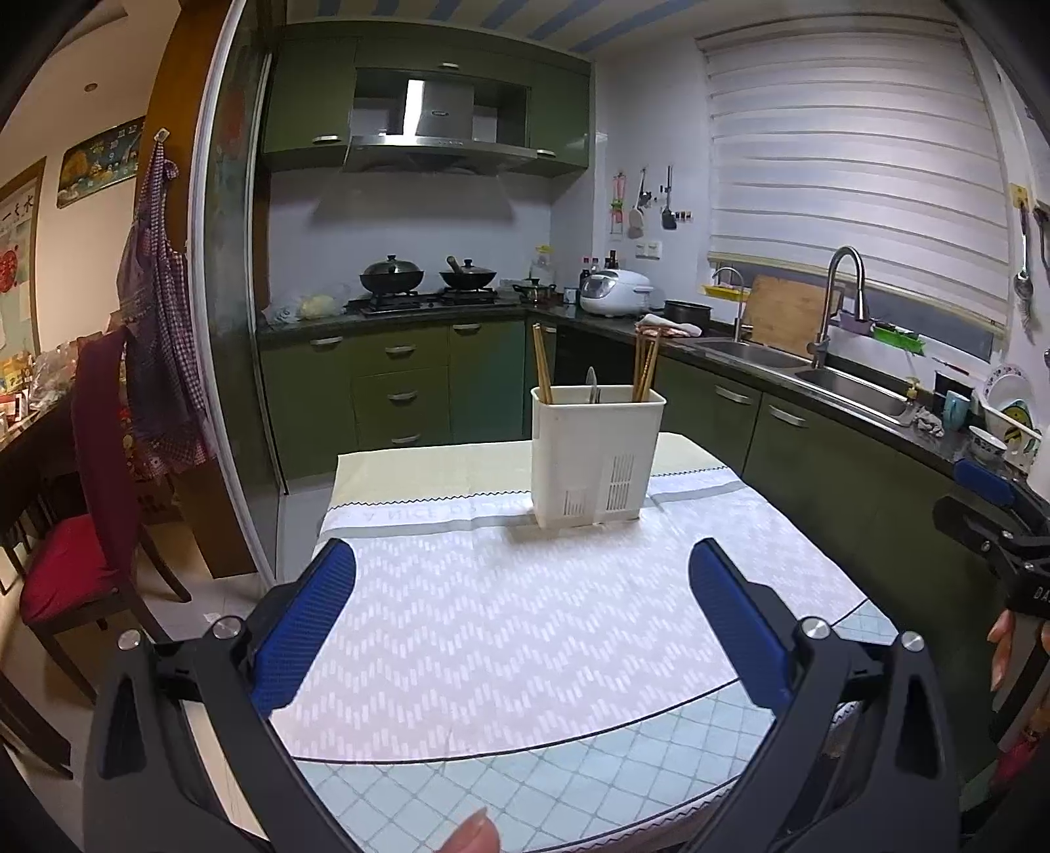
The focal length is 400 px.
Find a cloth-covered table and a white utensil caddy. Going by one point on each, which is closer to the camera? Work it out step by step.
Cloth-covered table: pixel (499, 630), depth ≈ 33.0 cm
White utensil caddy: pixel (596, 457), depth ≈ 43.8 cm
Depths: 33.0 < 43.8
Answer: cloth-covered table
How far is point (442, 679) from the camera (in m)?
0.28
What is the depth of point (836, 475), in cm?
74.1
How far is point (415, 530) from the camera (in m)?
0.46
